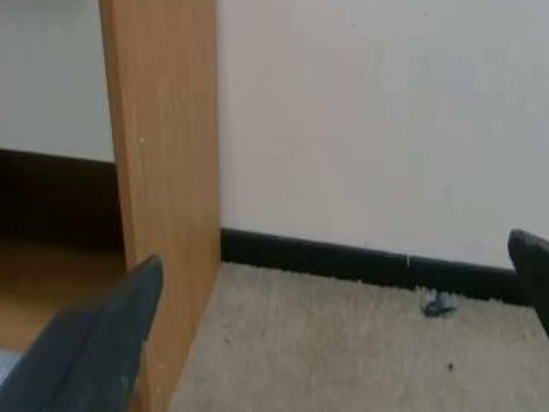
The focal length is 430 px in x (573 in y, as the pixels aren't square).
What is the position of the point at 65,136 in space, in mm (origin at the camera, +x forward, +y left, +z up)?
(449, 210, 53)

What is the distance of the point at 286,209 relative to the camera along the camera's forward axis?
0.824m

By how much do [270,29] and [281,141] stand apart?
5.85 inches

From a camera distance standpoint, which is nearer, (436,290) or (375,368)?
(375,368)

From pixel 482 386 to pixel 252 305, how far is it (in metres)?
0.383

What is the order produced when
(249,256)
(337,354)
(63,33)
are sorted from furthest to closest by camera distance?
(249,256) → (337,354) → (63,33)

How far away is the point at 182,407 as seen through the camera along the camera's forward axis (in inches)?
23.08

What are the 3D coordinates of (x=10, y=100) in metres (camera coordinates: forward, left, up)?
(0.443, 0.261, 0.078)

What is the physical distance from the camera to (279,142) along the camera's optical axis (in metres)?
0.782

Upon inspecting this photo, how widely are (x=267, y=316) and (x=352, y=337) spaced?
0.469 feet

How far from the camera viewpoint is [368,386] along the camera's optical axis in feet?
2.064

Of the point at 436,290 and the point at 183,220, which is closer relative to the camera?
the point at 183,220

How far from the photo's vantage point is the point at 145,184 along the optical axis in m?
0.487

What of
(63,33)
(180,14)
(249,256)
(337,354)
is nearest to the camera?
(63,33)

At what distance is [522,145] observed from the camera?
715 mm

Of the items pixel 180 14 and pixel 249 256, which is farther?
pixel 249 256

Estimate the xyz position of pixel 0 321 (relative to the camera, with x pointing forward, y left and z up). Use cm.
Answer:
(58.9, 36.1, -11.5)

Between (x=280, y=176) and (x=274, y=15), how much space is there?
21.8cm

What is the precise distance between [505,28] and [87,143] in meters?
0.613

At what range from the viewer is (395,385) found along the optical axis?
0.633m

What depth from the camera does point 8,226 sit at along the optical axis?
741 millimetres

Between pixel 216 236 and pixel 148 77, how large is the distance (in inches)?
13.86

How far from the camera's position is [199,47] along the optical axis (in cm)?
62.8
